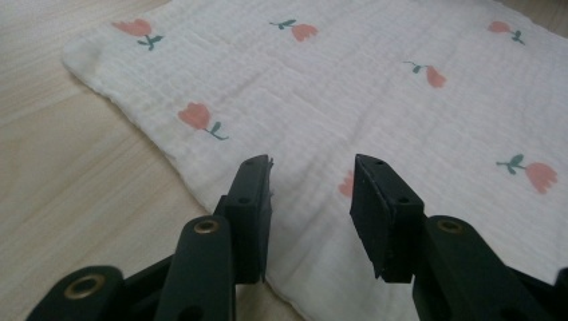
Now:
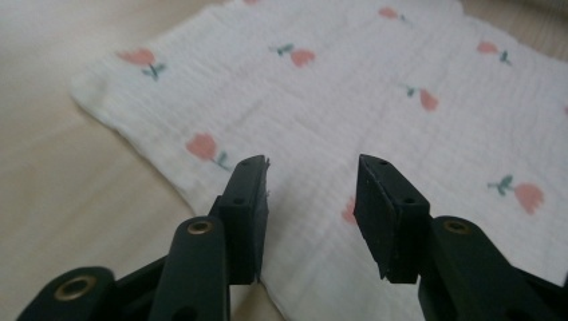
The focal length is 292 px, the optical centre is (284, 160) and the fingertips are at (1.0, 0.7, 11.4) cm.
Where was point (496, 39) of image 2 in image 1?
[509, 19]
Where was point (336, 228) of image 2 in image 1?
[333, 200]
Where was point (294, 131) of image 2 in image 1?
[291, 104]
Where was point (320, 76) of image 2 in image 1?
[322, 51]
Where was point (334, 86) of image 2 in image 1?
[336, 60]
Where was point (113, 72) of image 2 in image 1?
[107, 40]
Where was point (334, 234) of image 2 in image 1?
[330, 207]
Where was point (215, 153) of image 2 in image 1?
[208, 122]
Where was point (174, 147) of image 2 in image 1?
[166, 115]
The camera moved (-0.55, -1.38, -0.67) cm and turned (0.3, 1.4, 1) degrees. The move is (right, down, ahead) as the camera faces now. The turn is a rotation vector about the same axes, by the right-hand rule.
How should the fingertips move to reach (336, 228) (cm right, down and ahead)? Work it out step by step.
In image 1: (333, 200)
Lens distortion: small
With the camera's turn undone = (333, 200) rotated by (-0.3, -1.4, -1) degrees = (326, 201)
Disparity in y = 201 - 228 = -27 px
Pixels from centre = 201 - 160 = 41 px
Depth = (focal length * move down - pixels from centre * move ahead) / disparity = (292 * (-1.38) - 41 * (-0.67)) / (-27) = (-402.96 - (-27.47)) / (-27) = -375.49 / (-27) = 13.9 cm
Right of the camera = (x - centre x) * depth / focal length = (336 - 284) * 13.9 / 292 = 2.5 cm
Down from the camera = (y - centre y) * depth / focal length = (228 - 160) * 13.9 / 292 = 3.2 cm
From the fingertips = (right, down, depth) - fingertips = (2.5, 3.2, 13.9) - (1.0, 0.7, 11.4) = (1.5, 2.5, 2.5) cm
Between the fingers? no
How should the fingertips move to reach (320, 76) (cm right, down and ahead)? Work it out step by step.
In image 1: (322, 51)
Lens distortion: small
With the camera's turn undone = (322, 51) rotated by (-0.3, -1.4, -1) degrees = (313, 52)
Disparity in y = 52 - 76 = -24 px
Pixels from centre = 52 - 160 = -108 px
Depth = (focal length * move down - pixels from centre * move ahead) / disparity = (292 * (-1.38) - (-108) * (-0.67)) / (-24) = (-402.96 - 72.36) / (-24) = -475.32 / (-24) = 19.8 cm
Right of the camera = (x - centre x) * depth / focal length = (320 - 284) * 19.8 / 292 = 2.4 cm
Down from the camera = (y - centre y) * depth / focal length = (76 - 160) * 19.8 / 292 = -5.7 cm
From the fingertips = (right, down, depth) - fingertips = (2.4, -5.7, 19.8) - (1.0, 0.7, 11.4) = (1.4, -6.4, 8.4) cm
Between the fingers? no
